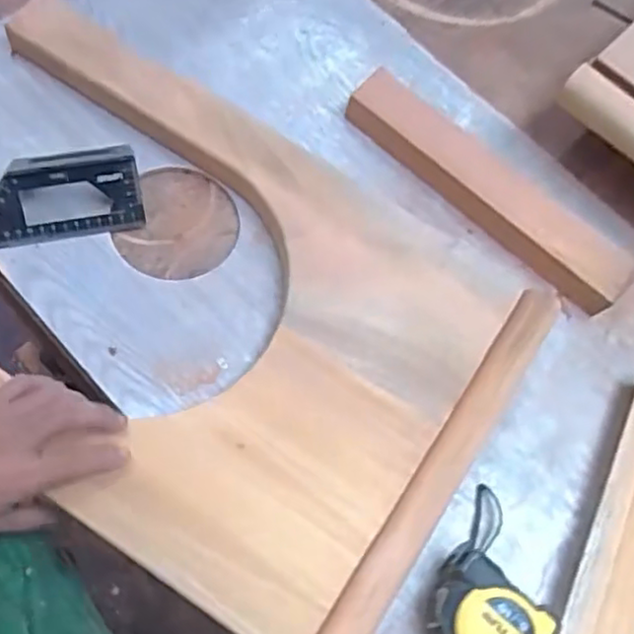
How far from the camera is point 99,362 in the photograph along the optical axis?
0.550m

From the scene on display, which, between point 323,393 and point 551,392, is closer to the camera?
point 323,393

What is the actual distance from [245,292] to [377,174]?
17.1cm

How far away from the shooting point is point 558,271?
0.633m

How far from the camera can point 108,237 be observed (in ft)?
1.953

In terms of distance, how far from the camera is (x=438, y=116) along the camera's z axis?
2.309 feet

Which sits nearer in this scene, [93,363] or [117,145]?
[93,363]

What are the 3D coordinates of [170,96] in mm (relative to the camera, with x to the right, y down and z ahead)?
(-138, -203, 637)

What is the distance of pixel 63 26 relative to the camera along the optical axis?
0.663 metres

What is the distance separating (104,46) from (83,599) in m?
0.509

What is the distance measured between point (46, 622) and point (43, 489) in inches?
4.04

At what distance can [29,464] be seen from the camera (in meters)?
0.438

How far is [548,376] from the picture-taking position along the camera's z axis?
615 mm

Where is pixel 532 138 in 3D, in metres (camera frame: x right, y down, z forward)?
(0.212, -0.174, 0.727)

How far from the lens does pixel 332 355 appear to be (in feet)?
1.793

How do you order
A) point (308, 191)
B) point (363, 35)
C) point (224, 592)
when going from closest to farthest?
point (224, 592), point (308, 191), point (363, 35)

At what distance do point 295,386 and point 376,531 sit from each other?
0.419 feet

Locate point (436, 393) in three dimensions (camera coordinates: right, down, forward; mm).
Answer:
(94, 63, 550)

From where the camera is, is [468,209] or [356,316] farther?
[468,209]

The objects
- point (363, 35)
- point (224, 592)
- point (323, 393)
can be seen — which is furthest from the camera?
point (363, 35)

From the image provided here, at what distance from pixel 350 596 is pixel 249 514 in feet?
0.304

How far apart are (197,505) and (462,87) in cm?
51.5

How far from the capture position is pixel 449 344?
56.5cm
